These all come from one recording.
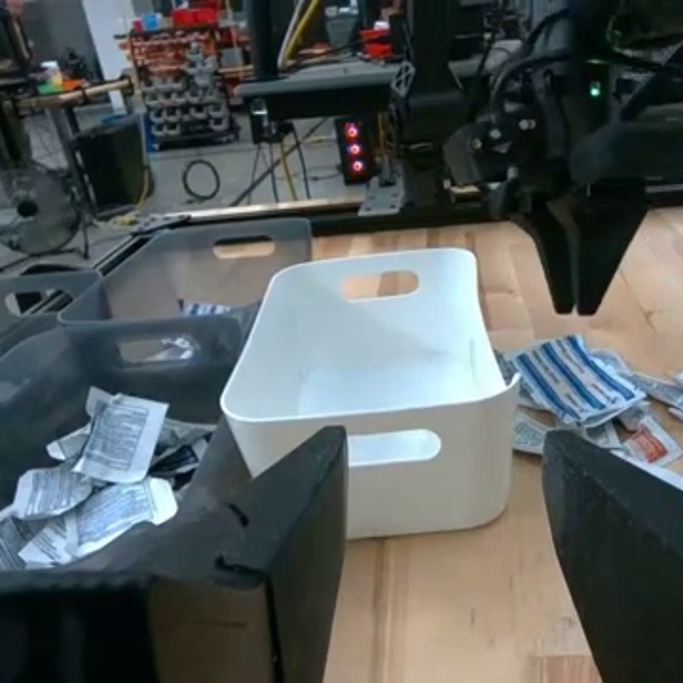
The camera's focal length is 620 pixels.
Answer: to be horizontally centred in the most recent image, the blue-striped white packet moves left.
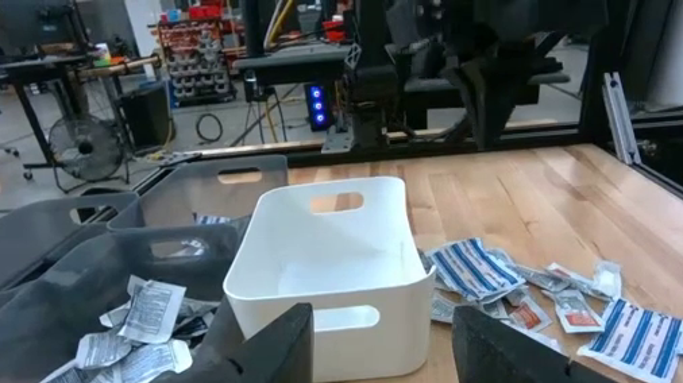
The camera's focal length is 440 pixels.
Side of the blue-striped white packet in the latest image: right.
